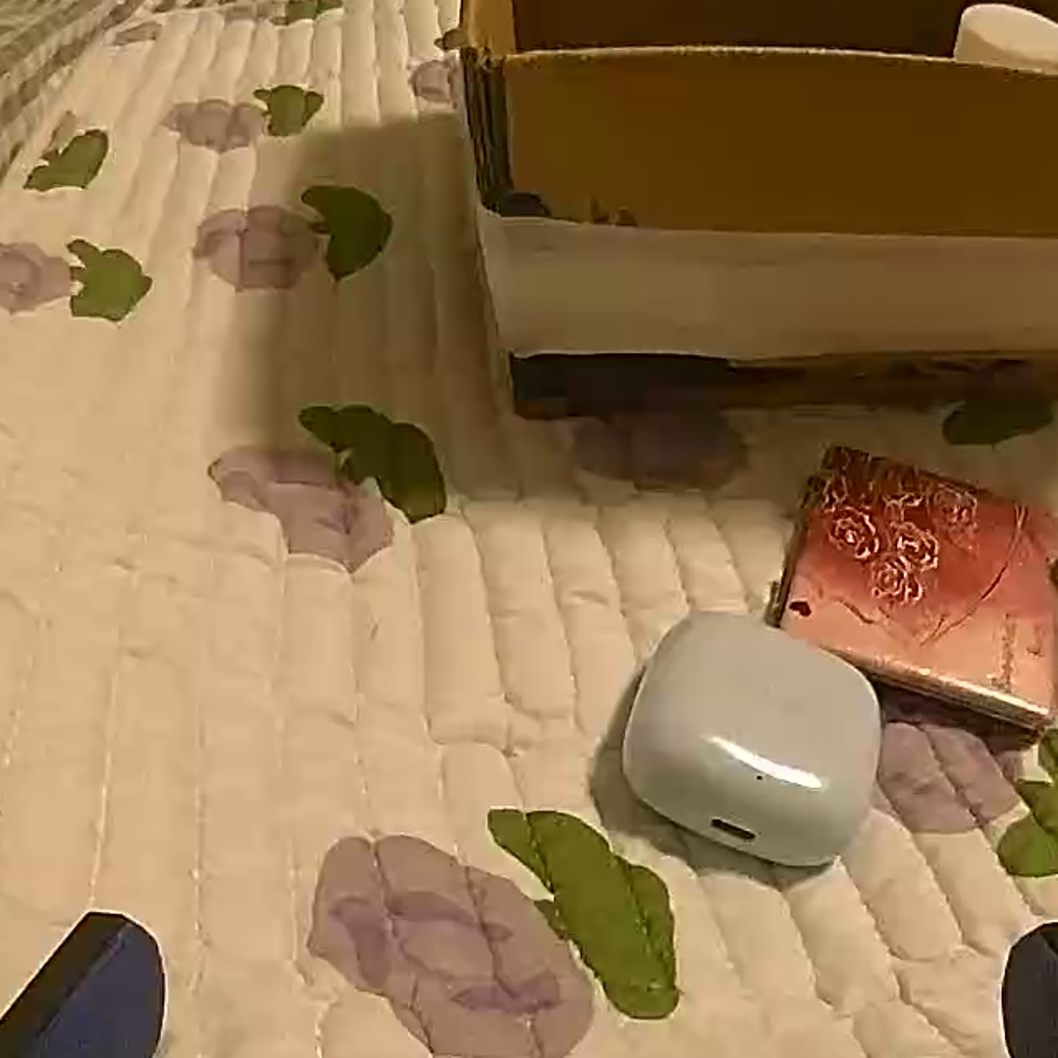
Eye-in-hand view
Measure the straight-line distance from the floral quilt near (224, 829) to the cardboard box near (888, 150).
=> 189 mm
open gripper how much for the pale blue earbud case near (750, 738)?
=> 50 mm
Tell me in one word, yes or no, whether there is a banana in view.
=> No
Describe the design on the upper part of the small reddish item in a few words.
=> Light outlined roses
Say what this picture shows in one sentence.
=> An open box, a glossy pale rounded case and a small red and pink rose-patterned item rest on a cream quilt printed with purple flowers and green leaves.
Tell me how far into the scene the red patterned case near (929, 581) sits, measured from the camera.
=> 229 mm
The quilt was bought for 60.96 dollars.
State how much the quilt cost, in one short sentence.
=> The quilt cost 60.96 dollars.
